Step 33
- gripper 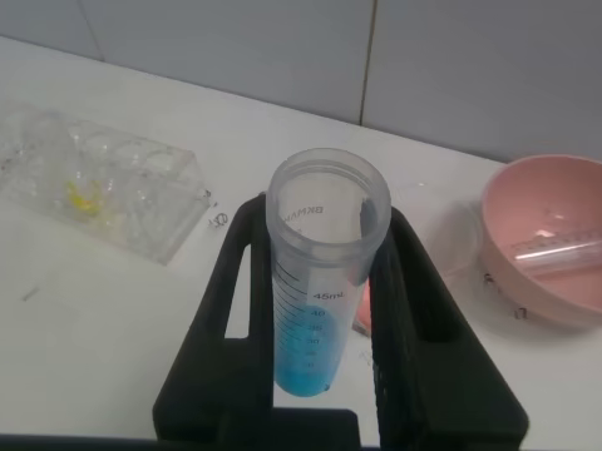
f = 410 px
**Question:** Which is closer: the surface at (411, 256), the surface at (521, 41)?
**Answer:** surface at (411, 256)

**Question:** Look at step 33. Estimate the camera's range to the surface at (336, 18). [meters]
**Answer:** 0.411

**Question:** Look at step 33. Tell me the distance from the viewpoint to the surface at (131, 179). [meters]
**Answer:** 0.369

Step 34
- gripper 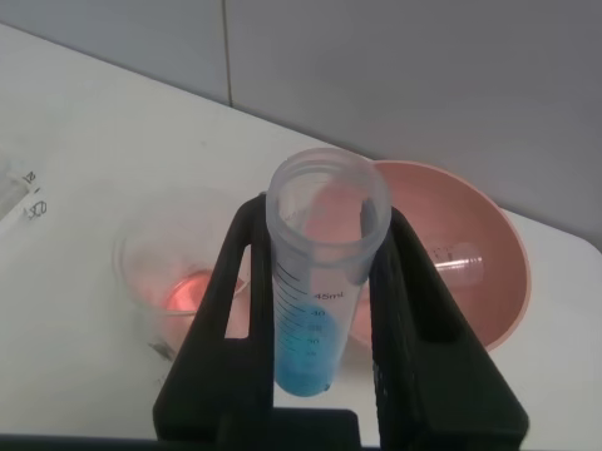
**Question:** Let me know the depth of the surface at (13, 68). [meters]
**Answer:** 0.440

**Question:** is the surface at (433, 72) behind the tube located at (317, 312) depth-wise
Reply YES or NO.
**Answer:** YES

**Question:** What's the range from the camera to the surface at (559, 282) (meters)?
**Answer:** 0.351

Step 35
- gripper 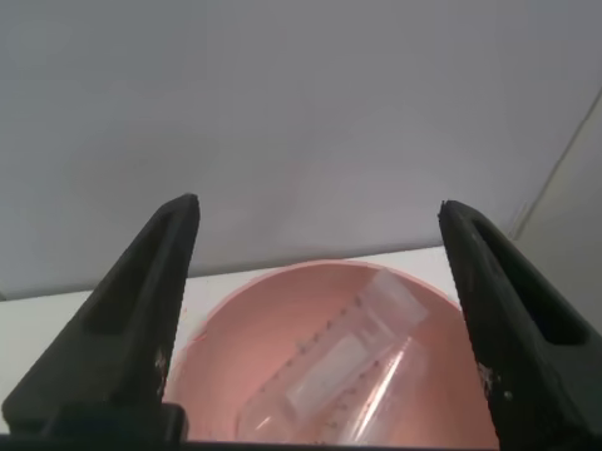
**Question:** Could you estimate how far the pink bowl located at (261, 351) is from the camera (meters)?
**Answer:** 0.224

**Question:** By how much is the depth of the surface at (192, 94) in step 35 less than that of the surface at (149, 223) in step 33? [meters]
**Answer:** 0.191

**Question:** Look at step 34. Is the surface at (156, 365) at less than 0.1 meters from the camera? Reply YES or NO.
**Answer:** NO

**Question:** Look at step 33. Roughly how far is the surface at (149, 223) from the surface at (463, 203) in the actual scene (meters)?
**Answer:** 0.314

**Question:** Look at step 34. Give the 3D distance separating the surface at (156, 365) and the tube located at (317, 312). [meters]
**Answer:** 0.207

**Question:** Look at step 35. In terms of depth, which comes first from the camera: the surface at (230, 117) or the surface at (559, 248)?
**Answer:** surface at (230, 117)

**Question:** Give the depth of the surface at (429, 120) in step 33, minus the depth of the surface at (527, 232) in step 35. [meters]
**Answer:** 0.117

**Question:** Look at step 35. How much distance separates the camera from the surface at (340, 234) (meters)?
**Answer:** 0.300

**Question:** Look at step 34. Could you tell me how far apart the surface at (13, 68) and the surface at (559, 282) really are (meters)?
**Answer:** 0.592

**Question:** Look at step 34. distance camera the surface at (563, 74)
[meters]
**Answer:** 0.281

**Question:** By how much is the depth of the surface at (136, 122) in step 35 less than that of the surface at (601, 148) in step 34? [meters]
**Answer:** 0.103

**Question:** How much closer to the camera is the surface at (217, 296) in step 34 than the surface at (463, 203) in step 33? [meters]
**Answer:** 0.329

